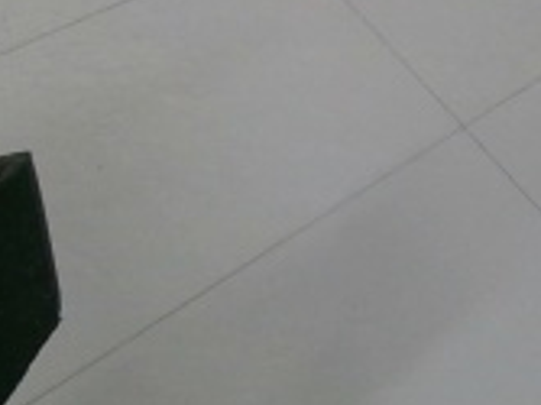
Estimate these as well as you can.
Query: Looking at this photo, is the spot at (383, 270) or the spot at (536, 95) farther from where the picture was taken?
Result: The spot at (536, 95).
Query: Looking at this photo, is the spot at (409, 319) or the spot at (127, 30) farther from where the picture was taken?
Result: The spot at (127, 30).
Query: Work out how far the spot at (183, 1) is from the camera's viewpoint.
Result: About 0.228 meters.
Query: please estimate depth for the spot at (315, 147)
Result: About 0.206 meters.
Query: Guess how far the spot at (319, 53) is from the lens.
Result: About 0.223 meters.
